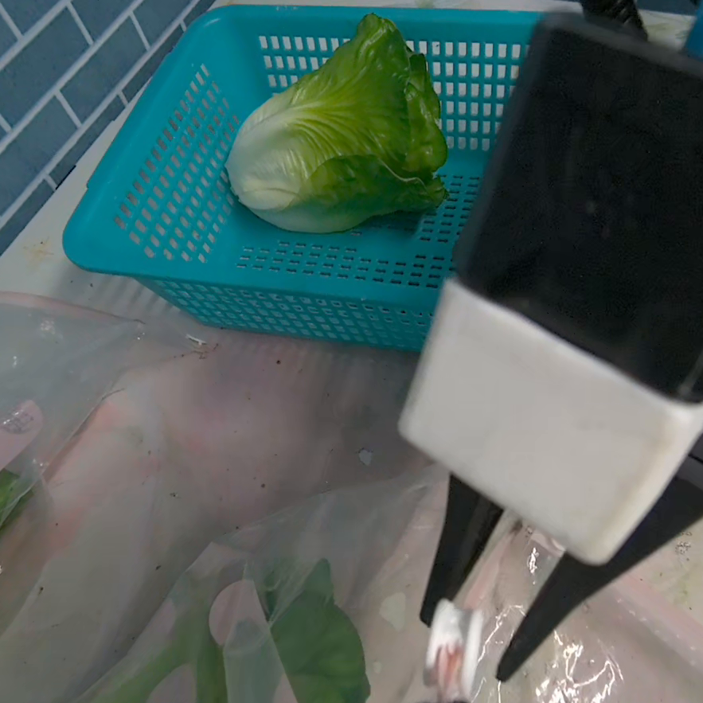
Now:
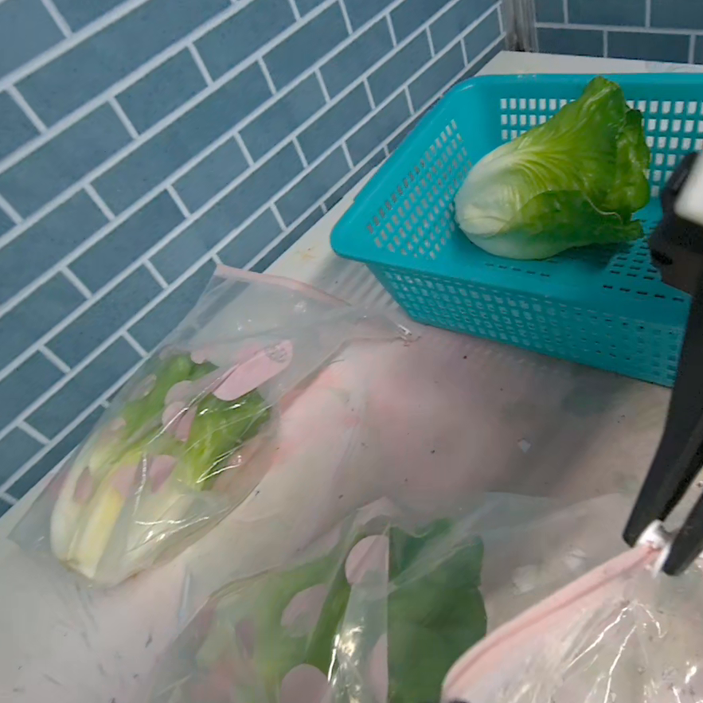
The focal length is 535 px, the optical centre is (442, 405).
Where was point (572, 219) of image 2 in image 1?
[370, 187]
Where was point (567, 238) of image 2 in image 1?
[368, 207]
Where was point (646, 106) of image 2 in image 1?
[427, 47]
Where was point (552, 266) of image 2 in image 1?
[358, 237]
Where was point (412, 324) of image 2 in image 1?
[205, 330]
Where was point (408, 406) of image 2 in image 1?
[220, 435]
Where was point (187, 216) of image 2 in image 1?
out of view
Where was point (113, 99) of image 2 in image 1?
out of view
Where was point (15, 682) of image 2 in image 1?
out of view
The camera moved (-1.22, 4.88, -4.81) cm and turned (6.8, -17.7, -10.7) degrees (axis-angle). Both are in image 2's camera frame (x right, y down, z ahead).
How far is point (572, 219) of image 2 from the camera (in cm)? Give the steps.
Same point in image 1: (370, 187)
Lens distortion: small, but non-square pixels can throw off triangulation
Estimated depth ≈ 44.9 cm
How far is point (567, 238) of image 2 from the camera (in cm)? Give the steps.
Same point in image 1: (368, 207)
Lens distortion: small, but non-square pixels can throw off triangulation
Estimated depth ≈ 46.6 cm
